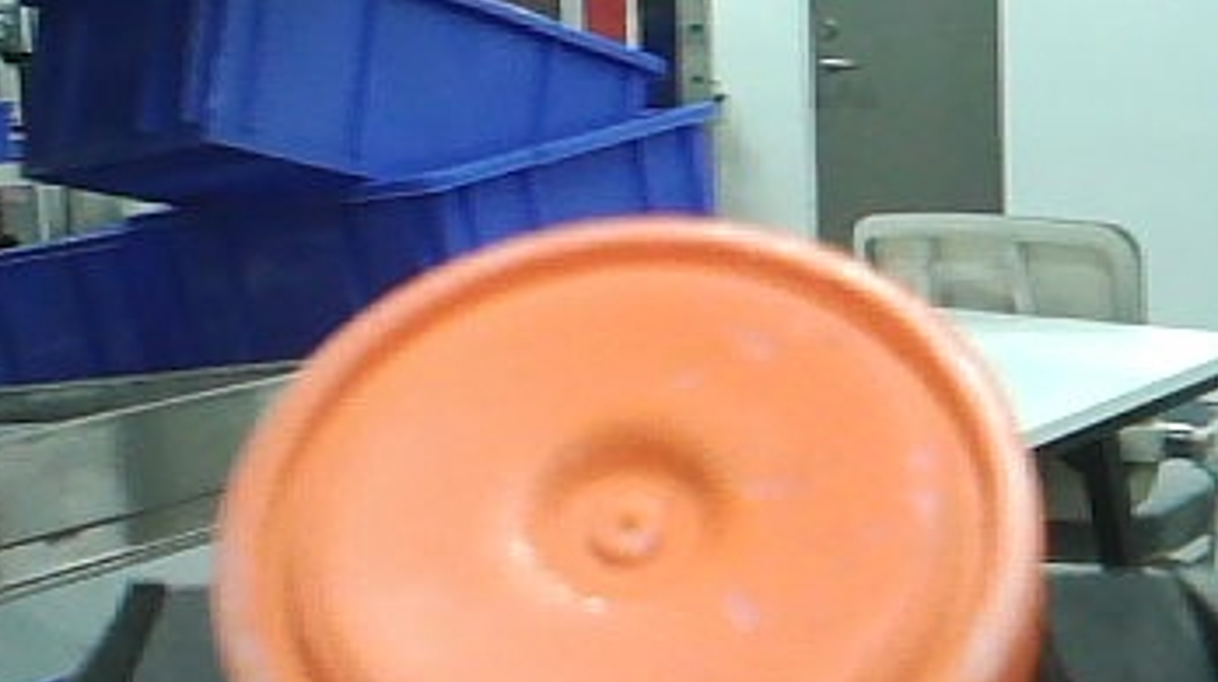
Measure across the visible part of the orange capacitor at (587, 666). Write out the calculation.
Actual size ≈ 4.1 cm
Opposite edges: (222, 666), (1037, 666)
Size in pixels = 1037 − 222 = 815 px
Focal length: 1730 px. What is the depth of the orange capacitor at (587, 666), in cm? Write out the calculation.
Depth = focal length × actual size / size in pixels = 1730 × 4.1 / 815 = 8.7 cm
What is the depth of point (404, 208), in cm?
104.6
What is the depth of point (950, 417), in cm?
9.3
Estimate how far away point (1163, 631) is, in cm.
10.0
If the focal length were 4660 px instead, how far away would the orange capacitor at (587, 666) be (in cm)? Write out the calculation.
Depth = focal length × actual size / size in pixels = 4660 × 4.1 / 815 = 23.4 cm
